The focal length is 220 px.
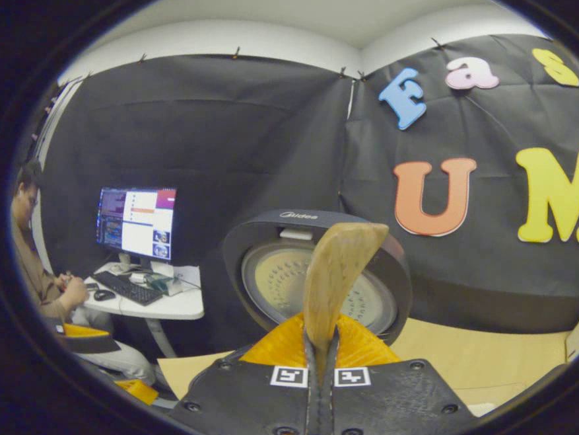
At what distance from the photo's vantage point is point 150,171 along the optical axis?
3.446 ft

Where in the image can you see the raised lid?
[295,277]

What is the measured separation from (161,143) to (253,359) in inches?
54.58

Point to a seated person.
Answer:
(41,277)

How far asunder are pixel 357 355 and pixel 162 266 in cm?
91.3

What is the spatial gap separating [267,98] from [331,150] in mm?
497

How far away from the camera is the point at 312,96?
3.690 feet

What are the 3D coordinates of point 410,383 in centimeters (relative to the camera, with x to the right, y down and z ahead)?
(4.0, 6.6, 4.4)

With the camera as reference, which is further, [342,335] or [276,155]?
[276,155]

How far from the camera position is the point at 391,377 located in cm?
5.2

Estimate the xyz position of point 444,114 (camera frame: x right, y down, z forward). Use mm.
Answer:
(613, -505, 638)

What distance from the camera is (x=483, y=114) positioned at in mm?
469

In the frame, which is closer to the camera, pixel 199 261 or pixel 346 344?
pixel 346 344

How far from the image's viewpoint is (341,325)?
0.111 metres

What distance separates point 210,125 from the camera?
1036mm

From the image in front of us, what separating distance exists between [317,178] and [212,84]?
0.935m

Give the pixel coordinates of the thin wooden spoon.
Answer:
(336,271)

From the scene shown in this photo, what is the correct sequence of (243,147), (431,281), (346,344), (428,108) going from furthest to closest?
(243,147), (428,108), (431,281), (346,344)

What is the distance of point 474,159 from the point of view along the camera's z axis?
526mm

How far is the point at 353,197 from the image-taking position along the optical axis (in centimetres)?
104.4
